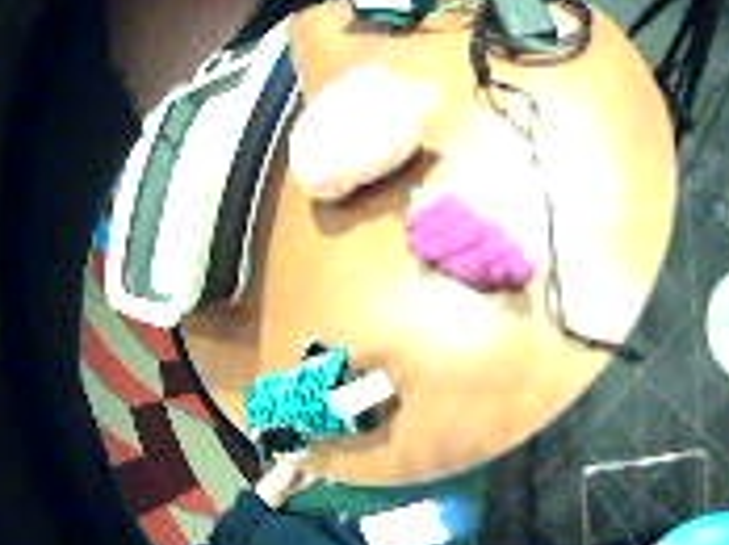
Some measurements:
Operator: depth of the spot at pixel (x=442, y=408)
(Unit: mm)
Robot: 305 millimetres
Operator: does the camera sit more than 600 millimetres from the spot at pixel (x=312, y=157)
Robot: no
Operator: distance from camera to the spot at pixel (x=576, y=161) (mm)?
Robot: 290 millimetres
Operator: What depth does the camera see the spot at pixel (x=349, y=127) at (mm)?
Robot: 326 millimetres
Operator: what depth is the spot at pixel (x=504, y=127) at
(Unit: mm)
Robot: 331 millimetres
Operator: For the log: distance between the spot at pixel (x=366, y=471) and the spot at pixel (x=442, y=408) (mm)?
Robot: 113 millimetres
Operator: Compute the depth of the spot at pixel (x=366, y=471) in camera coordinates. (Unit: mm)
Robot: 332 millimetres
